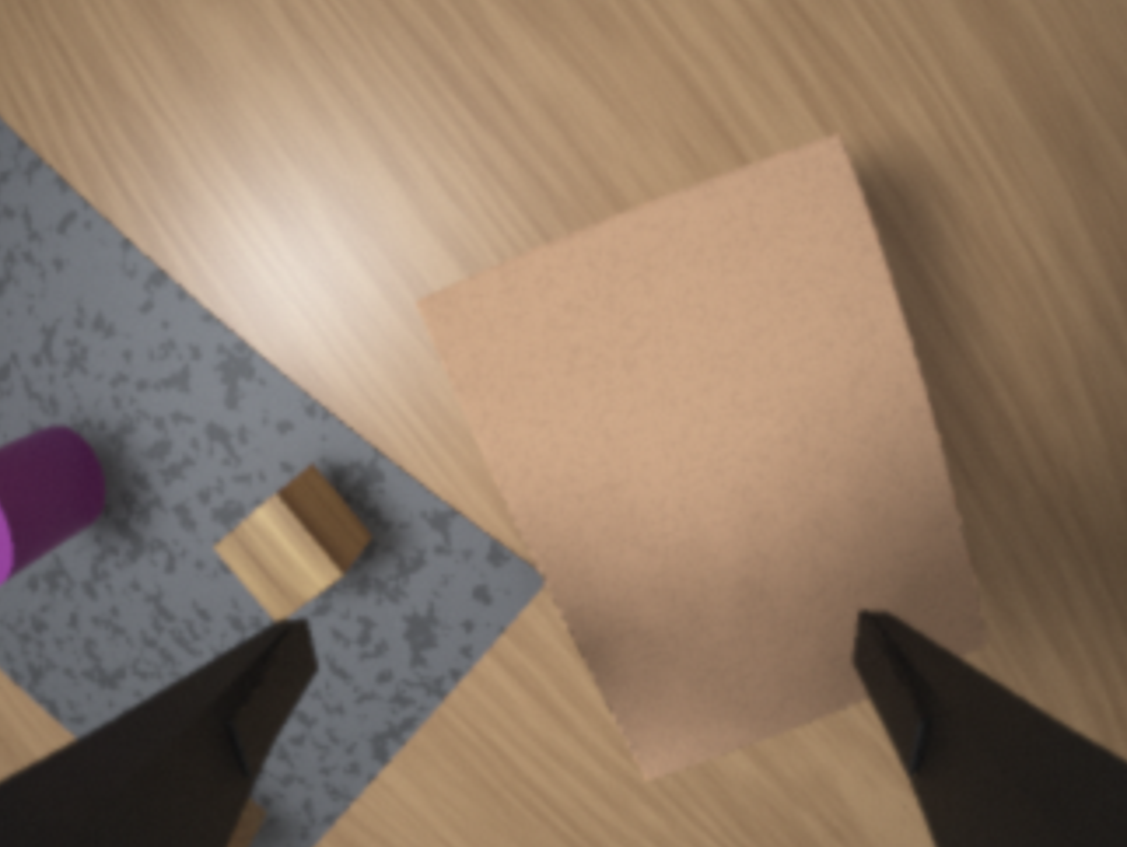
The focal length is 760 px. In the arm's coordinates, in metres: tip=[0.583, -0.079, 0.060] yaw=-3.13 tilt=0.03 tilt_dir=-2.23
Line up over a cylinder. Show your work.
Cylinder: pixel (15, 502)
Where the gripper would land: (581, 607)
Offset right in the picture ≈ -0.171 m
Offset up in the picture ≈ 0.016 m
Picture right, in the arm's axes = (cos(yaw), sin(yaw)) = (cos(-3.13), sin(-3.13)) = (-1.000, -0.012)
Picture up, in the arm's axes = (-sin(yaw), cos(yaw)) = (0.012, -1.000)
Move = offset right × picture right + offset up × picture up = -0.171 × (-1.000, -0.012) + 0.016 × (0.012, -1.000) = (0.171, -0.014) m
New position = tip + move = (0.583, -0.079) + (0.171, -0.014) = (0.754, -0.093) m
Distance to move = √(0.171² + (-0.014)²) = 0.172 m
Lined up before moving (within 0.02 m)? 0.172 ≥ 0.02, so no
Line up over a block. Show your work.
Block: pixel (295, 544)
Where the gripper would land: (581, 607)
Offset right in the picture ≈ -0.081 m
Offset up in the picture ≈ -0.001 m
Picture right, in the arm's axes = (cos(yaw), sin(yaw)) = (cos(-3.13), sin(-3.13)) = (-1.000, -0.012)
Picture up, in the arm's axes = (-sin(yaw), cos(yaw)) = (0.012, -1.000)
Move = offset right × picture right + offset up × picture up = -0.081 × (-1.000, -0.012) + (-0.001) × (0.012, -1.000) = (0.081, 0.002) m
New position = tip + move = (0.583, -0.079) + (0.081, 0.002) = (0.664, -0.077) m
Distance to move = √(0.081² + 0.002²) = 0.081 m
Lined up before moving (within 0.02 m)? 0.081 ≥ 0.02, so no
